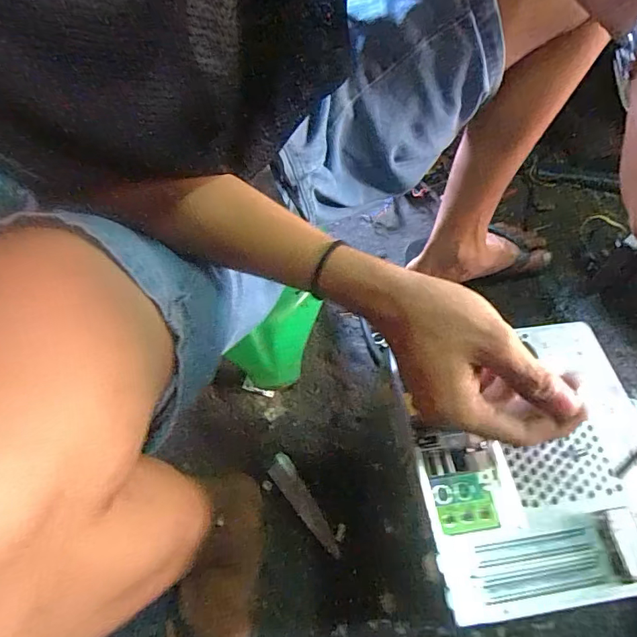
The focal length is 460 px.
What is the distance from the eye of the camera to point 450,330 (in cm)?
26.3

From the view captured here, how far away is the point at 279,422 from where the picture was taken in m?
0.634

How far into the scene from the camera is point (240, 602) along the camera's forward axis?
1.596 feet

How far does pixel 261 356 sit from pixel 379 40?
0.372 meters

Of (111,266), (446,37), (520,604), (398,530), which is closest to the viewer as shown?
(111,266)

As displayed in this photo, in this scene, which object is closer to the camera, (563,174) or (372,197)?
(372,197)

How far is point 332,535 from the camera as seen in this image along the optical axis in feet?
1.862

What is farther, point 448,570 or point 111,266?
point 448,570

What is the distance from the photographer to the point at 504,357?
0.856 ft

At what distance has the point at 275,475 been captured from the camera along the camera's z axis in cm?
59.4

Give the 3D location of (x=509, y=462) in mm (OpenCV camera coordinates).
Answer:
(137, 104, 332)

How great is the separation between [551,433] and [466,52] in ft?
1.181

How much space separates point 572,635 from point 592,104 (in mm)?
796

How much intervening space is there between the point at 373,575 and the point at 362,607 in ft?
0.115

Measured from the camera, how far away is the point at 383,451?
0.622 meters

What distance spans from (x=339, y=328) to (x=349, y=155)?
0.284 meters

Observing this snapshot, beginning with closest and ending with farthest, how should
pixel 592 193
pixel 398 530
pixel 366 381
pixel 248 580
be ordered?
pixel 248 580
pixel 398 530
pixel 366 381
pixel 592 193

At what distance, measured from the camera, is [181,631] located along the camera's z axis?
48.2 cm

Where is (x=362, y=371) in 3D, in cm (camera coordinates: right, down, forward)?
(6.4, 7.8, 67.1)

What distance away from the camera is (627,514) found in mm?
314

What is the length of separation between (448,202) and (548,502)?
41.3cm

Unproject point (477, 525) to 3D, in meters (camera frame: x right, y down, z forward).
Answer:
(0.106, 0.138, 0.309)

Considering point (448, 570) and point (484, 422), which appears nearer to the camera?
point (484, 422)
